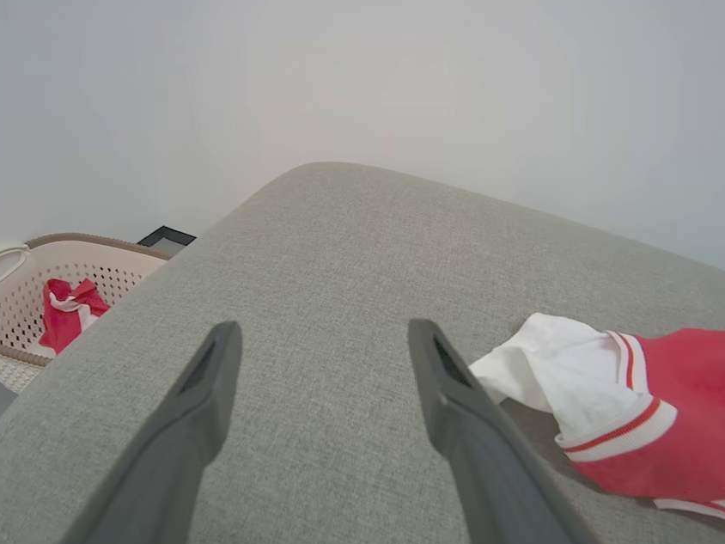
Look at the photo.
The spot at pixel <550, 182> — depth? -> roughly 65 centimeters
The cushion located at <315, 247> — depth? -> roughly 35 centimeters
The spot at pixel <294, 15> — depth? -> roughly 60 centimeters
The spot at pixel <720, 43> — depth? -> roughly 50 centimeters
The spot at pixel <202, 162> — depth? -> roughly 81 centimeters
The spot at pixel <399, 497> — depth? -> roughly 21 centimeters
